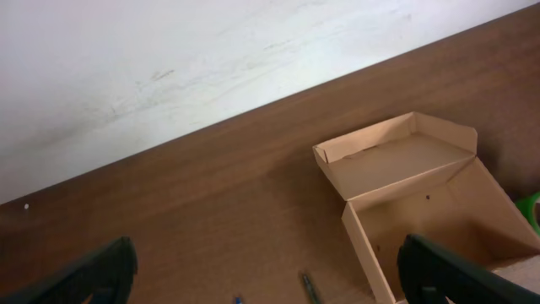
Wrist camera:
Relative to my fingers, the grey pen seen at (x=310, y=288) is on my right.
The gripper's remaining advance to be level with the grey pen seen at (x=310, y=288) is 8.7 in.
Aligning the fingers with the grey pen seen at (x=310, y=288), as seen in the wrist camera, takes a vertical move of 12.1 in down.
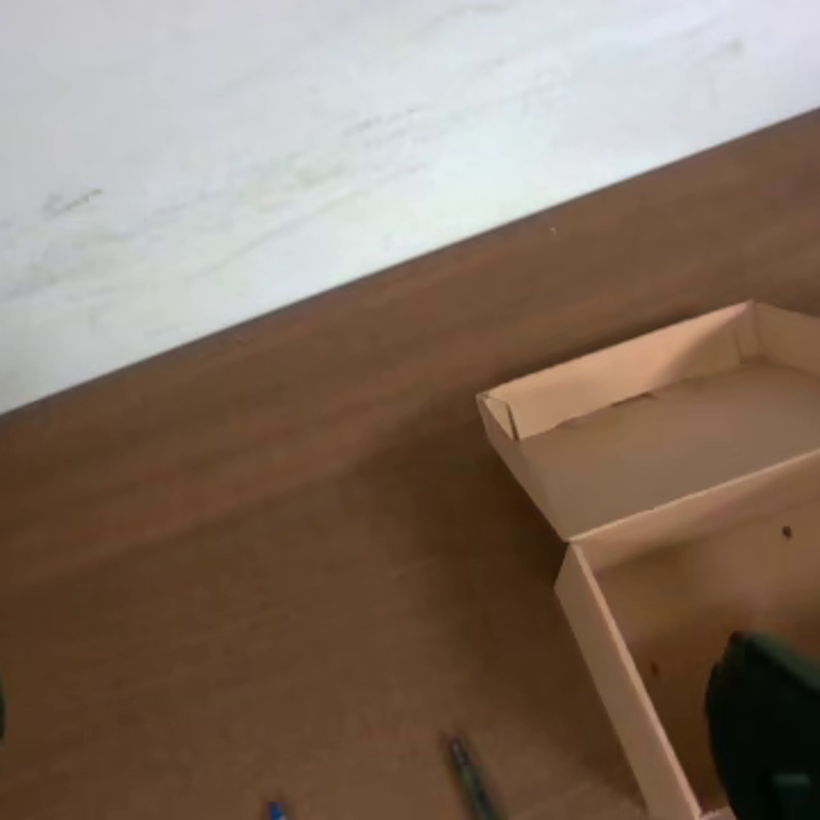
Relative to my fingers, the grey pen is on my right.
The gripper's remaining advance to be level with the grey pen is 8.7 in.
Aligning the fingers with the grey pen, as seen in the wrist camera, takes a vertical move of 12.1 in down.
